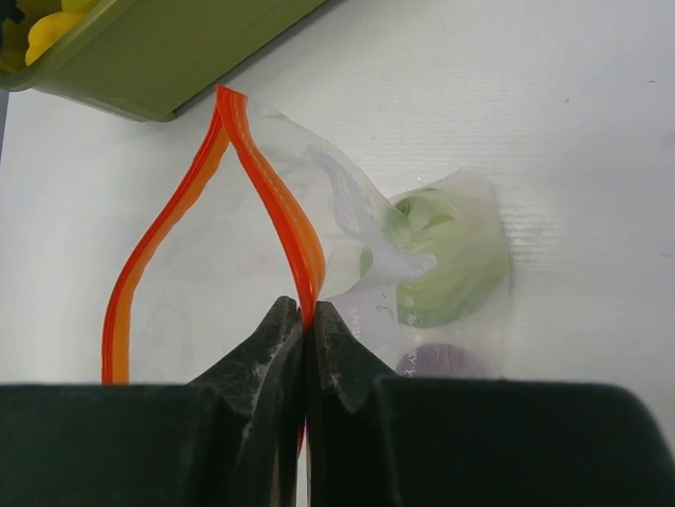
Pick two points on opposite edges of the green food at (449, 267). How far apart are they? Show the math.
True size: about 10.3 cm
Endpoints: (436, 189), (458, 318)
Apparent size = sqrt((458 - 436)^2 + (318 - 189)^2) = 131 px
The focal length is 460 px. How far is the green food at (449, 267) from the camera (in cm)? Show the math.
Distance from the camera = focal length * true size / apparent size = 460 * 10.3 / 131 = 36.2 cm
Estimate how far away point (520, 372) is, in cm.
33.1
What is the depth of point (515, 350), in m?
0.334
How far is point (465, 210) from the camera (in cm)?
35.1
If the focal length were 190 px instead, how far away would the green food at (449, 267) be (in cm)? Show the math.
Distance from the camera = focal length * true size / apparent size = 190 * 10.3 / 131 = 14.9 cm
